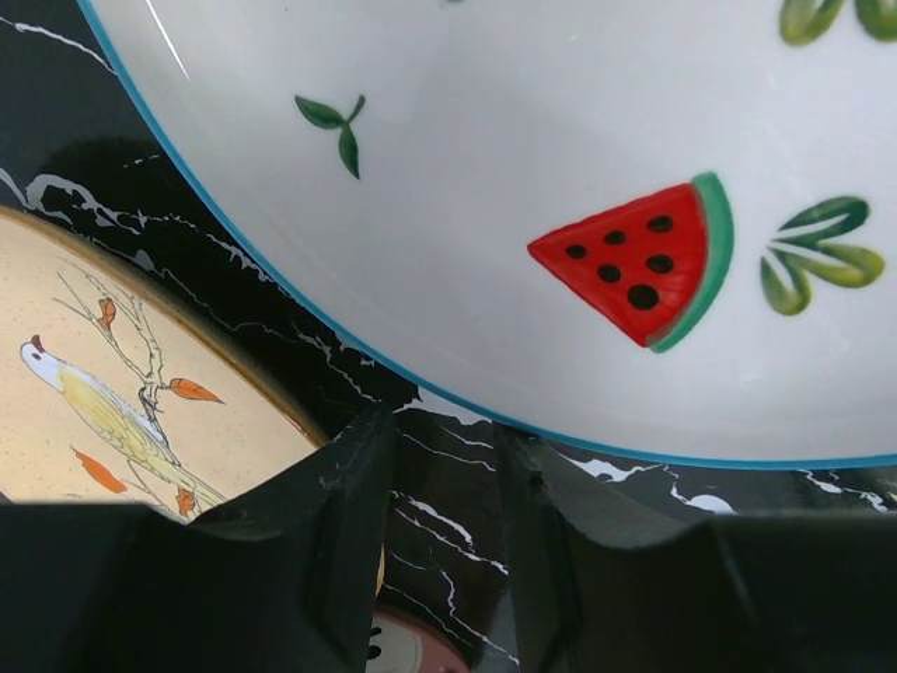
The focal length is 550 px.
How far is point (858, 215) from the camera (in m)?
0.086
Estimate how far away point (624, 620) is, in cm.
5.6
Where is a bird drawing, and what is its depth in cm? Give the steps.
Location: (101, 407)
Endpoints: (31, 339), (202, 503)
Span in pixels = sqrt((202 - 31)^2 + (503 - 339)^2) = 237 px
Real span: about 8.7 cm
Distance = focal length * real span / span in pixels = 550 * 8.7 / 237 = 20.2 cm
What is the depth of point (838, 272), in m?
0.091
